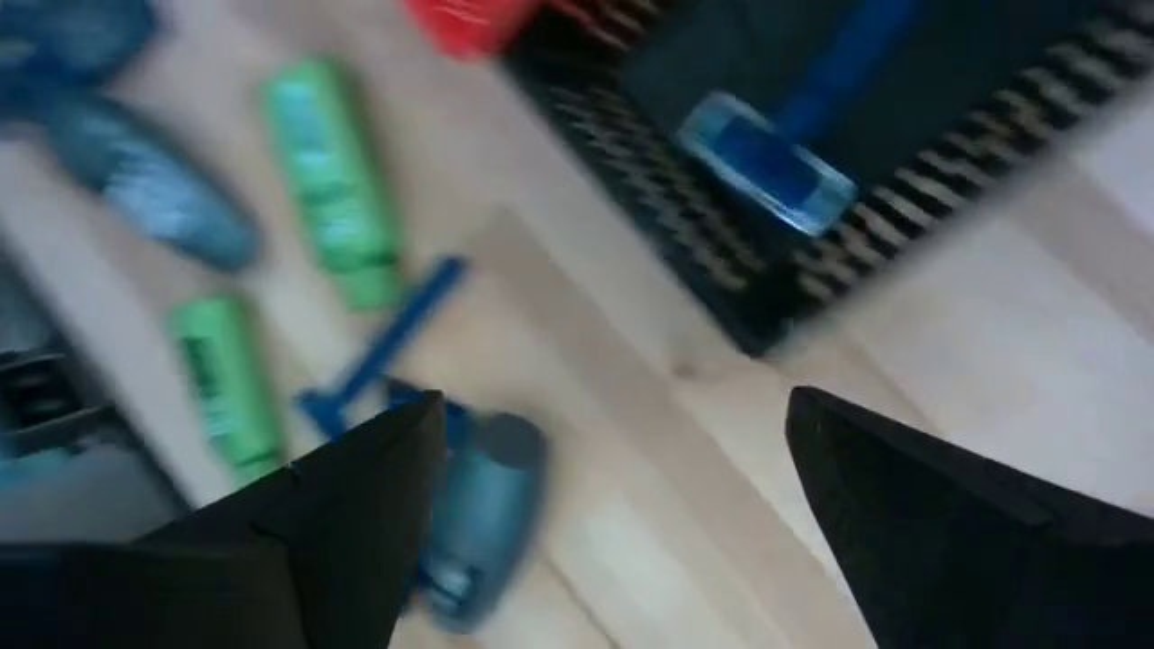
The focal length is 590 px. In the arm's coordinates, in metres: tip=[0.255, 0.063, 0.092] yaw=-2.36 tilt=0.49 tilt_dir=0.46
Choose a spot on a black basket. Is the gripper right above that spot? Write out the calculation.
Black basket: at (723, 271)
Going straight down, the gripper lands at: (741, 320)
Offset right in the image ~ 0.002 m
Offset up in the image ~ 0.022 m
Image right, in the arm's axes = (cos(yaw), sin(yaw)) = (cos(-2.36), sin(-2.36)) = (-0.710, -0.704)
Image up, in the arm's axes = (-sin(yaw), cos(yaw)) = (0.704, -0.710)
Move = offset right * image right + offset up * image up = 0.002 * (-0.710, -0.704) + 0.022 * (0.704, -0.710) = (0.014, -0.017) m
New position = tip + move = (0.255, 0.063) + (0.014, -0.017) = (0.269, 0.046) m
Distance to move = sqrt(0.014**2 + (-0.017)**2) = 0.022 m
Lined up (within 0.02 m)? 0.022 >= 0.02, so no
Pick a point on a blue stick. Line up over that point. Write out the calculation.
Blue stick: at (776, 154)
Going straight down, the gripper lands at: (741, 320)
Offset right in the image ~ 0.010 m
Offset up in the image ~ 0.054 m
Image right, in the arm's axes = (cos(yaw), sin(yaw)) = (cos(-2.36), sin(-2.36)) = (-0.710, -0.704)
Image up, in the arm's axes = (-sin(yaw), cos(yaw)) = (0.704, -0.710)
Move = offset right * image right + offset up * image up = 0.010 * (-0.710, -0.704) + 0.054 * (0.704, -0.710) = (0.031, -0.045) m
New position = tip + move = (0.255, 0.063) + (0.031, -0.045) = (0.286, 0.018) m
Distance to move = sqrt(0.031**2 + (-0.045)**2) = 0.055 m
Lined up already (within 0.02 m)? 0.055 >= 0.02, so no
